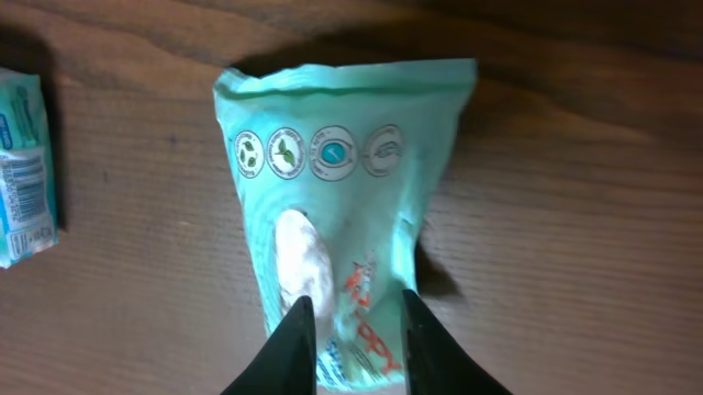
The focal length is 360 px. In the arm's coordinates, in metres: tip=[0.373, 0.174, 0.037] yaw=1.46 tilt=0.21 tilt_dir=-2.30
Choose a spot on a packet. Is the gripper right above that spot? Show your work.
Packet: pixel (28, 210)
Spot straight below the gripper: (356, 295)
Gap right in the image: about -0.134 m
Gap up in the image: about 0.013 m
Image right, in the arm's axes = (cos(yaw), sin(yaw)) = (cos(1.46), sin(1.46)) = (0.111, 0.994)
Image up, in the arm's axes = (-sin(yaw), cos(yaw)) = (-0.994, 0.111)
Move = gap right * image right + gap up * image up = -0.134 * (0.111, 0.994) + 0.013 * (-0.994, 0.111) = (-0.028, -0.132) m
Goal = tip + move = (0.373, 0.174) + (-0.028, -0.132) = (0.345, 0.042) m
Distance to move = sqrt((-0.028)^2 + (-0.132)^2) = 0.135 m
Lined up (within 0.02 m)? 0.135 >= 0.02, so no
